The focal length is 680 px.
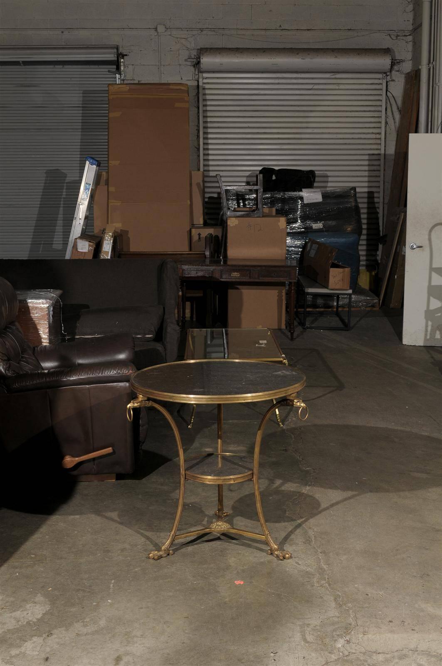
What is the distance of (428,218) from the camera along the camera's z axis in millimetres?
6043

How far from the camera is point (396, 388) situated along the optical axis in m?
4.95

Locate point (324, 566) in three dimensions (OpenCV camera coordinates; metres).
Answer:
(0.38, 0.86, 2.48)

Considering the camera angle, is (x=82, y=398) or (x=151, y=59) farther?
(x=151, y=59)

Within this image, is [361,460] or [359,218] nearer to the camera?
[361,460]

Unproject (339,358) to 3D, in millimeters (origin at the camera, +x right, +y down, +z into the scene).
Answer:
(1025, 218, 5883)

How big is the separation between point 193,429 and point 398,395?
156 centimetres

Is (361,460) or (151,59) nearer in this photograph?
(361,460)

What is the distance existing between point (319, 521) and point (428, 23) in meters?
7.17

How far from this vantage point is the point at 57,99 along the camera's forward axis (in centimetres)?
882

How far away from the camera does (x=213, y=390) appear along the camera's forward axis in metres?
2.42

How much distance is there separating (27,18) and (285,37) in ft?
10.8

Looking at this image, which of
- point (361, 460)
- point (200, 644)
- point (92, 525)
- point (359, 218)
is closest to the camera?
point (200, 644)

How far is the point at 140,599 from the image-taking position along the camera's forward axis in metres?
2.26

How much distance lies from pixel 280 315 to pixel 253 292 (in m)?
0.37

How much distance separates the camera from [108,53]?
8.64m

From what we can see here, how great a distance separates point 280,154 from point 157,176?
7.50 feet

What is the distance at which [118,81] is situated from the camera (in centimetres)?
874

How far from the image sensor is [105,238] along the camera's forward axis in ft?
20.8

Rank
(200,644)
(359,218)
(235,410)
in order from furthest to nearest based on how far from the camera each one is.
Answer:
1. (359,218)
2. (235,410)
3. (200,644)

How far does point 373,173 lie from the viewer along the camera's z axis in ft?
29.7

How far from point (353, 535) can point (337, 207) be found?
610cm

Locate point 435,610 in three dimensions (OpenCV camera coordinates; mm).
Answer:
(698, 902, 2205)
